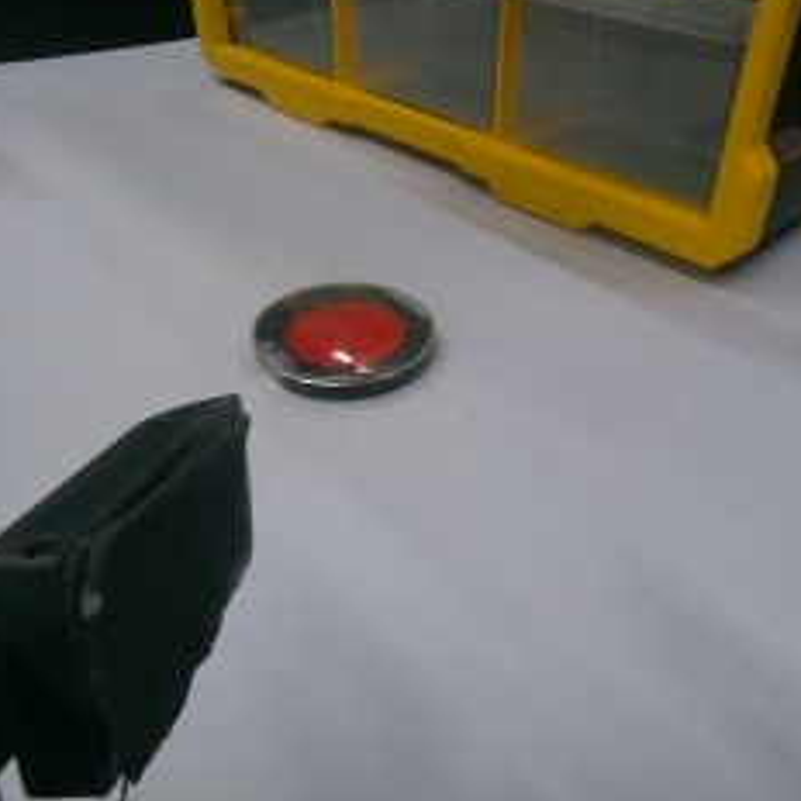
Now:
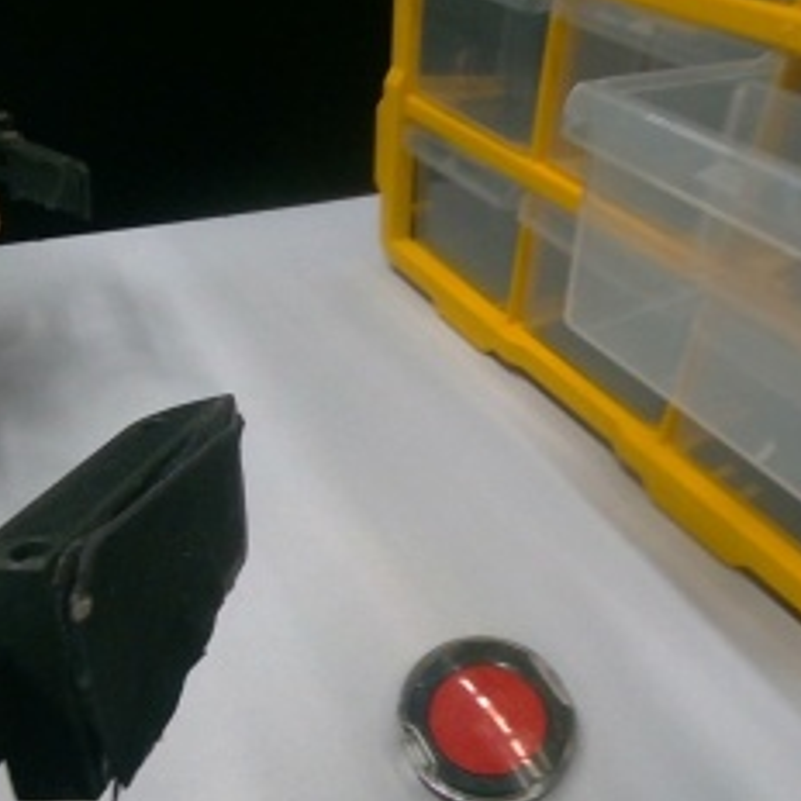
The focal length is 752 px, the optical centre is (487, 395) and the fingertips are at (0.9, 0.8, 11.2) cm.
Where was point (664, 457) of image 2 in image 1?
[504, 149]
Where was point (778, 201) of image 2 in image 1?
out of view
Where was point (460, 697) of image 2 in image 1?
[317, 321]
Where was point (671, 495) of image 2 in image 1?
[515, 181]
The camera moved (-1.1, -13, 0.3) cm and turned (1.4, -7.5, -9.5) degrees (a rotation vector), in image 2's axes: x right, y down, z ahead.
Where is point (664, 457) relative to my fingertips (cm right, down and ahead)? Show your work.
Same point in image 1: (504, 149)
Lens distortion: small
Without the rotation = (504, 149) rotated by (-1.4, 7.5, 9.5) degrees = (642, 180)
Disparity in y = 180 - 457 = -277 px
Pixels from centre = 180 - 395 = -215 px
Depth = (focal length * move down - pixels from centre * move ahead) / disparity = (752 * (-13) - (-215) * 0.3) / (-277) = (-9776 - (-64.5)) / (-277) = -9711.5 / (-277) = 35.1 cm
Right of the camera = (x - centre x) * depth / focal length = (664 - 487) * 35.1 / 752 = 8.3 cm
Down from the camera = (y - centre y) * depth / focal length = (457 - 395) * 35.1 / 752 = 2.9 cm
Offset = (right, down, depth) - fingertips = (8.3, 2.9, 35.1) - (0.9, 0.8, 11.2) = (7.4, 2.1, 23.9) cm
Would closing now pinch that exact spot? no
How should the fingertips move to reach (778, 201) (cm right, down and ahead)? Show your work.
Same point in image 1: out of view, so can't triangulate
Depth: about 16.7 cm
Right of the camera = (x - centre x) * depth / focal length = (778 - 487) * 16.7 / 752 = 6.5 cm
Down from the camera = (y - centre y) * depth / focal length = (201 - 395) * 16.7 / 752 = -4.3 cm
Offset = (right, down, depth) - fingertips = (6.5, -4.3, 16.7) - (0.9, 0.8, 11.2) = (5.6, -5.1, 5.5) cm
Would closing now pinch that exact spot? no
